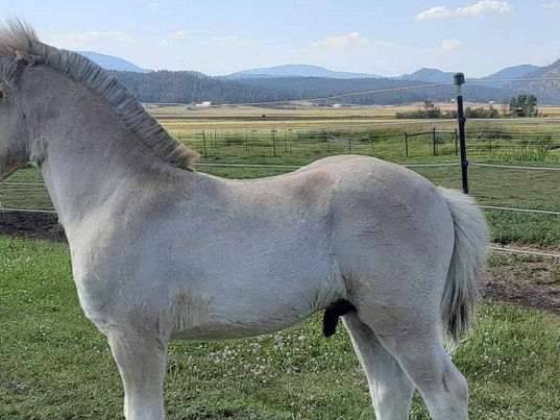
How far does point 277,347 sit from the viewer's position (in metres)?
7.17

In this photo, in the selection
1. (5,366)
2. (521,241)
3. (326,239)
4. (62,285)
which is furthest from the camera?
(521,241)

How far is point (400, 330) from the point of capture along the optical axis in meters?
3.70

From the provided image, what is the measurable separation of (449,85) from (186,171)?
5561mm

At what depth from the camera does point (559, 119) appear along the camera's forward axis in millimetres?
11064

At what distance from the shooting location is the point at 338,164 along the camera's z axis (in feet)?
13.3

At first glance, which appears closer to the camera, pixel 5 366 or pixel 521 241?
pixel 5 366

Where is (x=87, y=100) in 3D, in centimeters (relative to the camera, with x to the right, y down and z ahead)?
(-105, -59, 411)

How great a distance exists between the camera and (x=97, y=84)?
13.6 feet

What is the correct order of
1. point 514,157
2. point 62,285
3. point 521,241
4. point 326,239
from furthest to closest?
point 514,157 > point 521,241 > point 62,285 > point 326,239

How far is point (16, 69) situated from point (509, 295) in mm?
6965

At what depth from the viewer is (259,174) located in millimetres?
24695

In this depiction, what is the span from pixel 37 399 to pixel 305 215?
3.36m

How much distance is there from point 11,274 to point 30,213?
6.98 metres

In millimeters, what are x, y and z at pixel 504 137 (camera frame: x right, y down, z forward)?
(10092, -3236, 35796)

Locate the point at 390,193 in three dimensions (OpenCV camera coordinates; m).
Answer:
(0.54, -0.08, 3.81)

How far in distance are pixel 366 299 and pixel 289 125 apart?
37.3 feet

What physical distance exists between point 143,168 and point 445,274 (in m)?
1.67

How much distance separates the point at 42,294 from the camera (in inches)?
363

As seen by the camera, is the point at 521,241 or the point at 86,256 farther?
the point at 521,241

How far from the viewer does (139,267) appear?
3683mm

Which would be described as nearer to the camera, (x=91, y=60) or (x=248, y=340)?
(x=91, y=60)

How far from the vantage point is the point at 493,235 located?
12.5 meters
